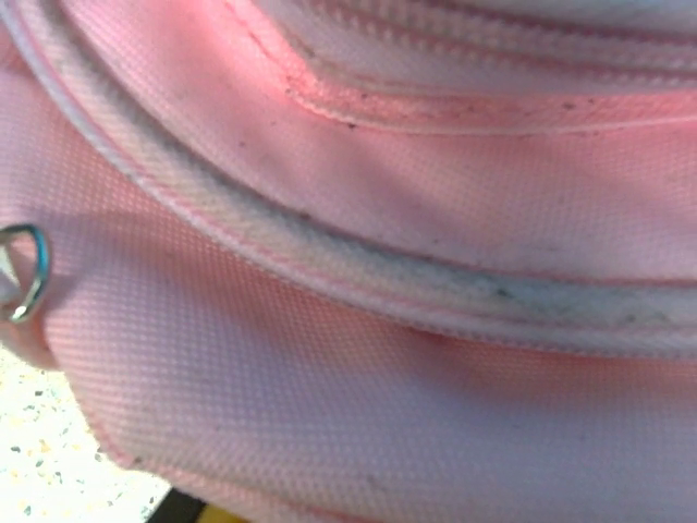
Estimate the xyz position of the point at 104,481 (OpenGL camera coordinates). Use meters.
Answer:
(-0.069, -0.061, -0.119)

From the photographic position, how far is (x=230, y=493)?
0.06m

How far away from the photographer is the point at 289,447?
0.07 metres

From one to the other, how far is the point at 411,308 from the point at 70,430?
0.11 meters

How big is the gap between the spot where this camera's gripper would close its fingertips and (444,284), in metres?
0.04

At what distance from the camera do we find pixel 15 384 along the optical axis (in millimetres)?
126

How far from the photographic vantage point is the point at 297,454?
0.07 meters

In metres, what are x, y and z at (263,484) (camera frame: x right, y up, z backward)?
(-0.013, -0.031, -0.061)

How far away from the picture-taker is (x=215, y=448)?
2.59 inches

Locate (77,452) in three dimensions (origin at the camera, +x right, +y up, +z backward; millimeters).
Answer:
(-78, -54, -121)

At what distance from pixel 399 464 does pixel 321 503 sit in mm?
15

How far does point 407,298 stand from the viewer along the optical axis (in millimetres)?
87

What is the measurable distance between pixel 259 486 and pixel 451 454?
3.1 centimetres

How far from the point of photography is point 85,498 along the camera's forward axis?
0.12 m

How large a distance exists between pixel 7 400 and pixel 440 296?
13.0 centimetres

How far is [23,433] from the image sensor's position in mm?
123

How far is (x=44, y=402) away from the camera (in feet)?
0.41

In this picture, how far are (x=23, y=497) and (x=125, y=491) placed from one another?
1.13 inches
